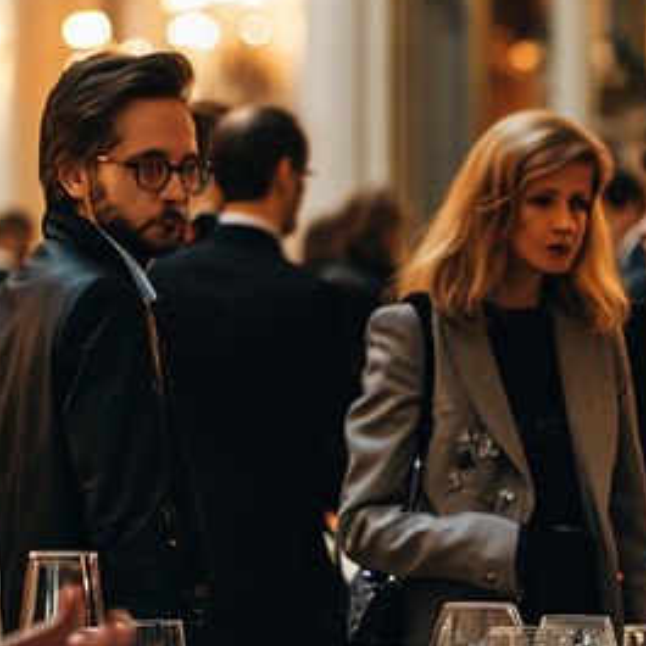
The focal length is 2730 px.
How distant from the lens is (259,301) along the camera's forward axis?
5792 millimetres

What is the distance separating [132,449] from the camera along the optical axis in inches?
165

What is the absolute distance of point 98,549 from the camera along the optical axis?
421 cm

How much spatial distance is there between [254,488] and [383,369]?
128 cm

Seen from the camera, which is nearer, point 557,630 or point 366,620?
point 557,630

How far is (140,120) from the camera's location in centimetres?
438

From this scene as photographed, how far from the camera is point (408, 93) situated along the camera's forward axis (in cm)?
1353

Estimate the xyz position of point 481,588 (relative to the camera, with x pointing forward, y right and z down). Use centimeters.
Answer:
(443, 26, 43)

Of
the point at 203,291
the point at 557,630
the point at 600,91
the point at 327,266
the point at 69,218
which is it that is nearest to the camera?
the point at 557,630

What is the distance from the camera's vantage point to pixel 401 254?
25.9 feet

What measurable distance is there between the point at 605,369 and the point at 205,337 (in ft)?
4.41

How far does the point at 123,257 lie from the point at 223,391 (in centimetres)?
149

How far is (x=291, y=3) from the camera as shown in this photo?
1383cm

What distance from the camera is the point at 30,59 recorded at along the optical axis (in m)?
16.3

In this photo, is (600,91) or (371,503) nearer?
(371,503)

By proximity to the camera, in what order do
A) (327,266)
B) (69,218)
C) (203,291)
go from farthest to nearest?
(327,266) → (203,291) → (69,218)

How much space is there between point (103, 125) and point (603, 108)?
8.82m

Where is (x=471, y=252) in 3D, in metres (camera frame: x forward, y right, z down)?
(4.59, 0.25, -0.12)

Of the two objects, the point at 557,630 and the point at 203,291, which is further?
the point at 203,291

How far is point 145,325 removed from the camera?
14.0 ft

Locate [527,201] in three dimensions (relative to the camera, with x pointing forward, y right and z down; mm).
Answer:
(4600, 346, -205)

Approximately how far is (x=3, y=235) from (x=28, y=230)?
0.11 meters

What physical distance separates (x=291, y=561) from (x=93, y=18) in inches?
375
